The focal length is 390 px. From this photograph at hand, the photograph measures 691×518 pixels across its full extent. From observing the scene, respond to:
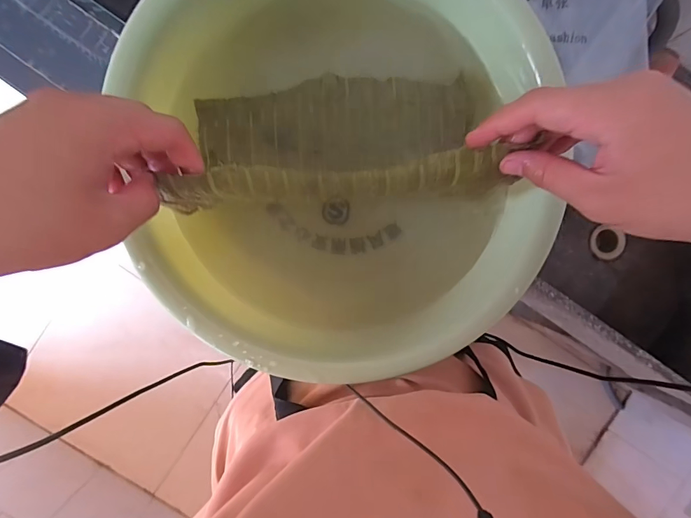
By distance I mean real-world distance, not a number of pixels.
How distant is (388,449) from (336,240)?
204 mm

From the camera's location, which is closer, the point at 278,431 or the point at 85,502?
the point at 278,431

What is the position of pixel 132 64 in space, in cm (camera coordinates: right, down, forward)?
(-16.0, -14.6, 29.4)

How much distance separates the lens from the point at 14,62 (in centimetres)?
39.3

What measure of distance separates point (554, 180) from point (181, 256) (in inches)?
10.93

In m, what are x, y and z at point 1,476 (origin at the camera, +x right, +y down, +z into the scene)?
(-0.942, 0.597, 1.075)

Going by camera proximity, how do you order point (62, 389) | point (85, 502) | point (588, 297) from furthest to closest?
point (62, 389) → point (85, 502) → point (588, 297)

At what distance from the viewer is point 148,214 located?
0.219 meters

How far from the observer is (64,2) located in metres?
0.393

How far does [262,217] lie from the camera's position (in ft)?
1.263

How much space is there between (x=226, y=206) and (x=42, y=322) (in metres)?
1.286

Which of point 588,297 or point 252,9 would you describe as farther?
point 588,297

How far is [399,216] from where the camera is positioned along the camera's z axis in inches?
15.42

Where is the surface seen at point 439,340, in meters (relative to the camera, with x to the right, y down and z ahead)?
(0.075, 0.065, 0.310)

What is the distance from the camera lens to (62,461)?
122.6 cm

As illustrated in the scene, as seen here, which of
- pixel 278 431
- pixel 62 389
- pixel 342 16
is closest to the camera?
pixel 278 431

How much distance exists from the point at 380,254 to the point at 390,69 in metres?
0.181

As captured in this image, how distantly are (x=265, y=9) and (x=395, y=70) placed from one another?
5.09 inches

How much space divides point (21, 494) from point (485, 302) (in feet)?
4.601

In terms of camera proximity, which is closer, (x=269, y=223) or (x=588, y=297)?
(x=269, y=223)

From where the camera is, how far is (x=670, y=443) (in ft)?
3.954

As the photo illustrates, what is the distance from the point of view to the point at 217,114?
343mm

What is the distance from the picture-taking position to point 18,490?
1080 millimetres
